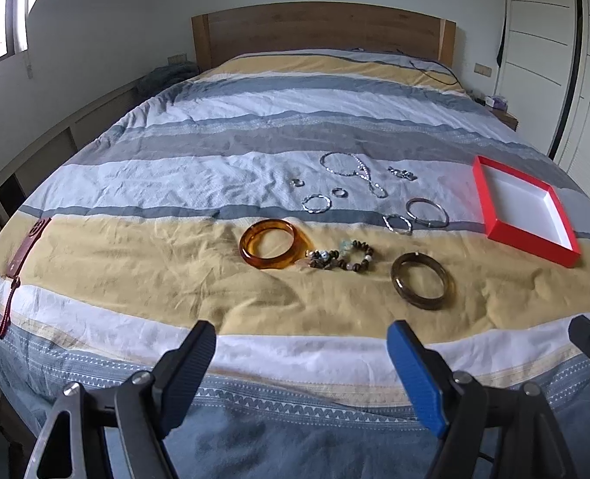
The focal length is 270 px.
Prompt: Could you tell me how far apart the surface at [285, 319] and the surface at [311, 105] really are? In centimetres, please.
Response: Around 67.8 cm.

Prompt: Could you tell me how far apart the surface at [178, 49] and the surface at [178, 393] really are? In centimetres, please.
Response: Around 226.8 cm.

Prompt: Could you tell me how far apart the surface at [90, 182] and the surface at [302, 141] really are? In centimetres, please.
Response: Around 49.3 cm.

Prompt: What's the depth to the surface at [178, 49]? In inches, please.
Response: Around 60.0 in.

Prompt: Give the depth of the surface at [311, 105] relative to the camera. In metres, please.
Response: Around 0.729 m.

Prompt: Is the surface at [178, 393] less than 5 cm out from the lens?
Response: Nope.

